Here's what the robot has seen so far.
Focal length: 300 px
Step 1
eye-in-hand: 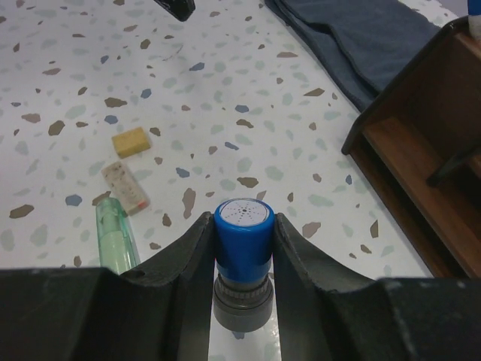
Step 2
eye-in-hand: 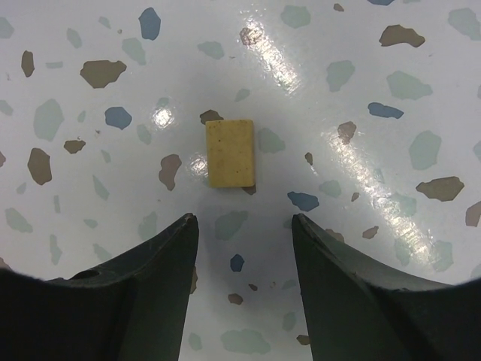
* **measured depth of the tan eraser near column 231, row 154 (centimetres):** 14.3
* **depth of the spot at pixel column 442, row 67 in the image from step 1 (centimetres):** 22.0
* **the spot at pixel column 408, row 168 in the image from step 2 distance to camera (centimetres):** 14.2
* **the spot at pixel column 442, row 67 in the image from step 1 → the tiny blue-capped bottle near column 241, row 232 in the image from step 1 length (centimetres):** 20.9
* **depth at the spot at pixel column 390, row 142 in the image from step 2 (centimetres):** 14.2
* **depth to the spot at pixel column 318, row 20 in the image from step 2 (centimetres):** 14.0
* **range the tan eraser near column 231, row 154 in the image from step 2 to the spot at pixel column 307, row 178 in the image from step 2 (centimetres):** 4.0
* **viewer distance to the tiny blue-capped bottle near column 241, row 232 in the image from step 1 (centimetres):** 12.1
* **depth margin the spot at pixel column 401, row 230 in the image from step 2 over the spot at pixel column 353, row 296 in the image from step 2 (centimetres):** 8.1
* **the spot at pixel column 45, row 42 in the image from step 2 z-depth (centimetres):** 16.1
